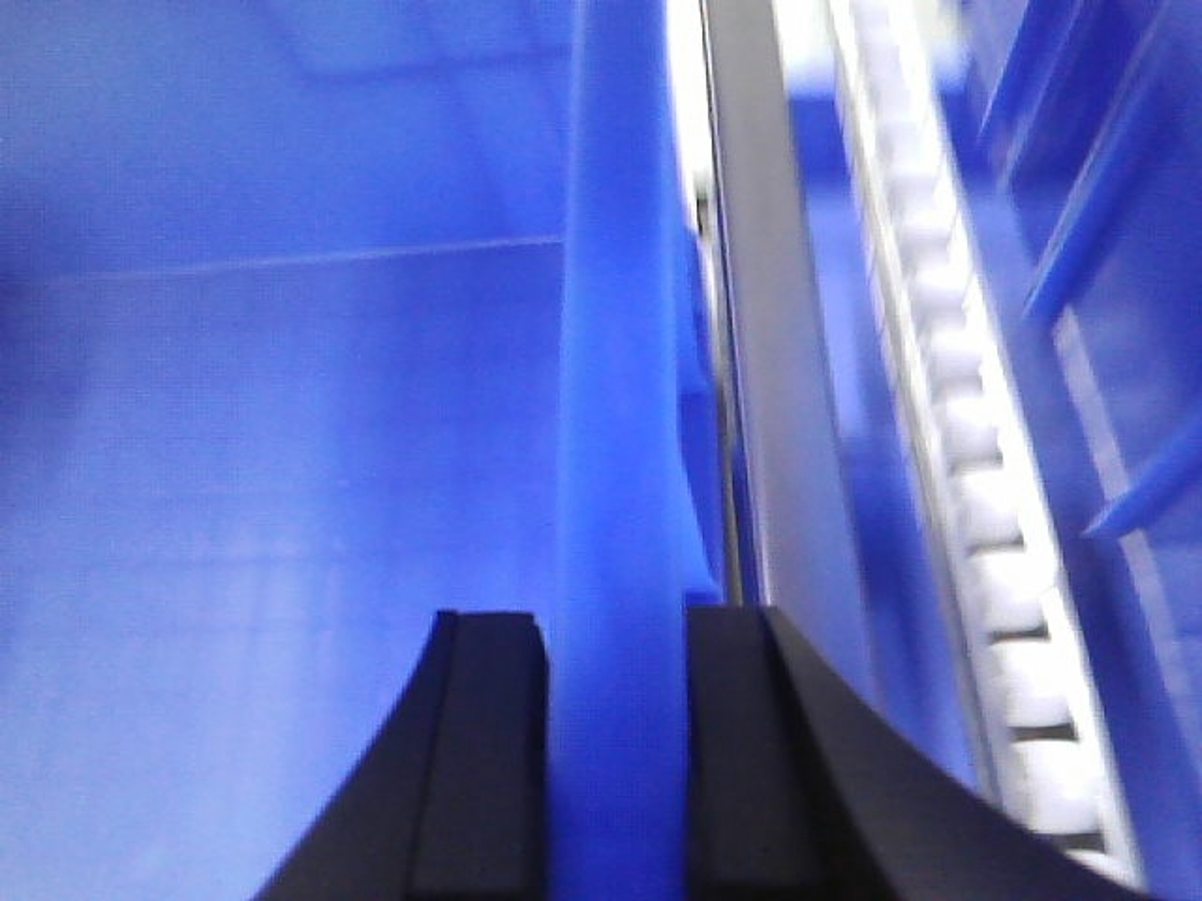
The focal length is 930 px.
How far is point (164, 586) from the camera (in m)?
0.297
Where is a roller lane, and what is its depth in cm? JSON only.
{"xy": [958, 430], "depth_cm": 37.5}
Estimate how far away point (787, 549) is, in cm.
29.2
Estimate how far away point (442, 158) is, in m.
0.283
